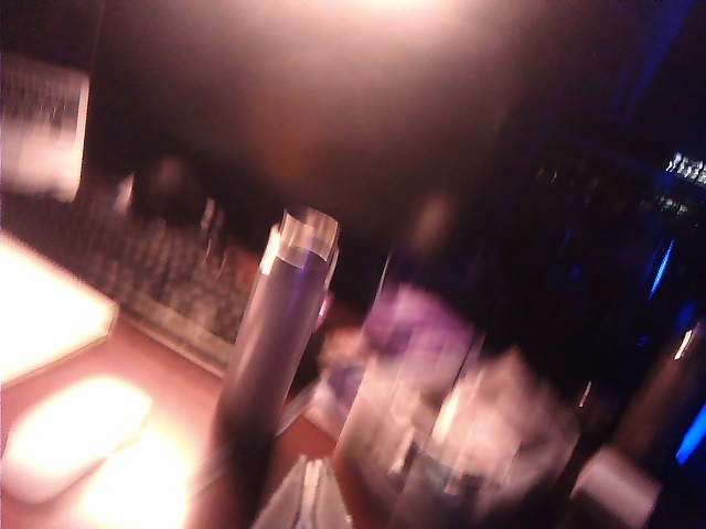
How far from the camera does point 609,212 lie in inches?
30.08

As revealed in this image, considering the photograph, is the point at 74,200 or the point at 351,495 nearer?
the point at 351,495

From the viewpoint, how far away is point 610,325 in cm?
79.4

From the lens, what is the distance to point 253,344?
47.0 cm

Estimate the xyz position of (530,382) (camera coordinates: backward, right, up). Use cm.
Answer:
(-53.8, 18.0, -12.6)

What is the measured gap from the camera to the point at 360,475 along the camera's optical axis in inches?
19.17

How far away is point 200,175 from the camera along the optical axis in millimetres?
832

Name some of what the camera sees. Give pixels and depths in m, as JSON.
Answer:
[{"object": "white bottle", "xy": [276, 320], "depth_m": 0.457}]

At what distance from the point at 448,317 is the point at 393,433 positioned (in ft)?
0.80

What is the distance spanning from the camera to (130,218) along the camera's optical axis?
0.77 meters

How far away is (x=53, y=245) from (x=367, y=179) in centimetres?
43.1

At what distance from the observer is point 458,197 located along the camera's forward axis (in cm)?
73.7

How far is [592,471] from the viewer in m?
0.59

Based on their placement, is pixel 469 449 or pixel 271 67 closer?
pixel 469 449

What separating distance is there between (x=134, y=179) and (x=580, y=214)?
0.73 meters

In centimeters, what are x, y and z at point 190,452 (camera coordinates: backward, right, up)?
(-45.0, -15.4, -16.7)

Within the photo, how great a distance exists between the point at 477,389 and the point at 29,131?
81.4cm
